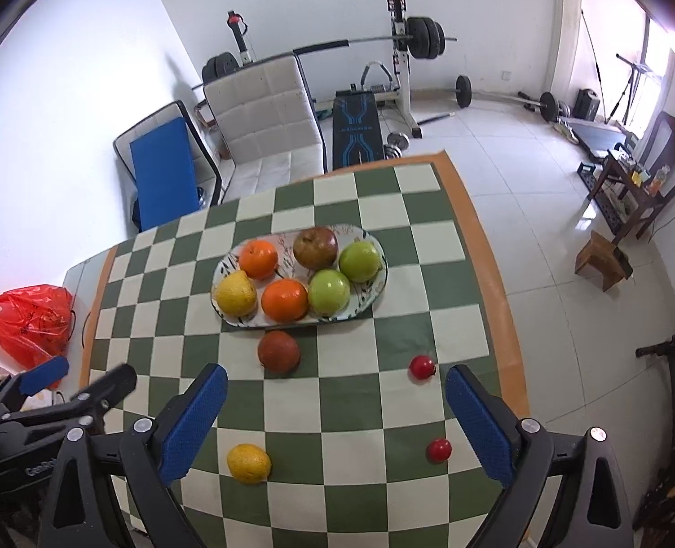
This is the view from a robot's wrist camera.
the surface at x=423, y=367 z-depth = 31 cm
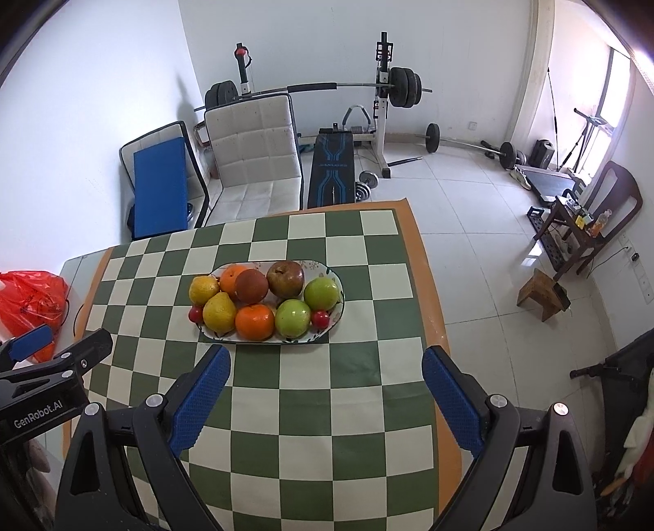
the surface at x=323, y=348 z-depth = 39 cm
